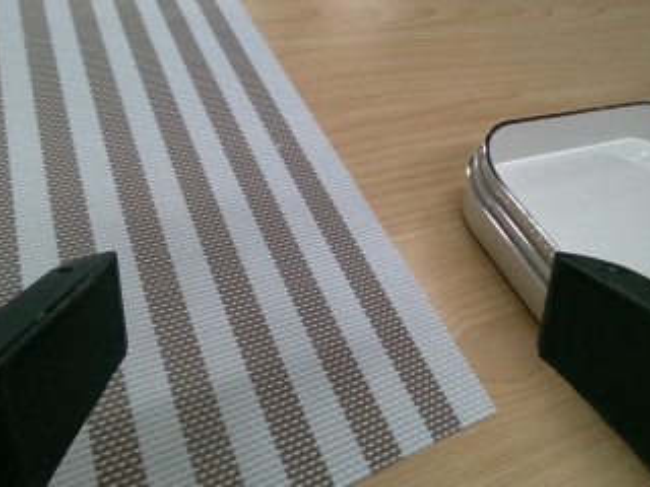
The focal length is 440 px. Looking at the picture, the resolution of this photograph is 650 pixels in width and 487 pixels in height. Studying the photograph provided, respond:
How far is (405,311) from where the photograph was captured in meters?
0.16

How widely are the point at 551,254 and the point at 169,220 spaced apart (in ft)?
0.43

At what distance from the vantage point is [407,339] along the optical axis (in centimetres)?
15.2

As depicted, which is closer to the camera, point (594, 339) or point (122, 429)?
point (594, 339)

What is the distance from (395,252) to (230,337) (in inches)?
2.86

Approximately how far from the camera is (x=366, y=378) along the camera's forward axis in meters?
0.14

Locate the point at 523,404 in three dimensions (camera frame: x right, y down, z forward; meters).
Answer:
(0.065, 0.053, 0.149)

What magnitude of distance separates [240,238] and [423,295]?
7.0 centimetres

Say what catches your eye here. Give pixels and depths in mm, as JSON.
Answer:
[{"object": "placemat", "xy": [114, 203], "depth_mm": 153}, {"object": "tray", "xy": [612, 191], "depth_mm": 226}]

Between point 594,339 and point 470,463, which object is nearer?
point 594,339

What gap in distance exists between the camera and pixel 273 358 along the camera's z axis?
0.14m

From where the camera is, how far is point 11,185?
0.481ft

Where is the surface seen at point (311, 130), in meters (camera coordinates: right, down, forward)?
(-0.007, -0.052, 0.204)

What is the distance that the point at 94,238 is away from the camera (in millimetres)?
144

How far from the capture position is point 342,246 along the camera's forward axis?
0.17 meters

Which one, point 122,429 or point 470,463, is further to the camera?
point 470,463

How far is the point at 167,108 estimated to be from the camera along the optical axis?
189mm

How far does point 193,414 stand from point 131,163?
0.10 m
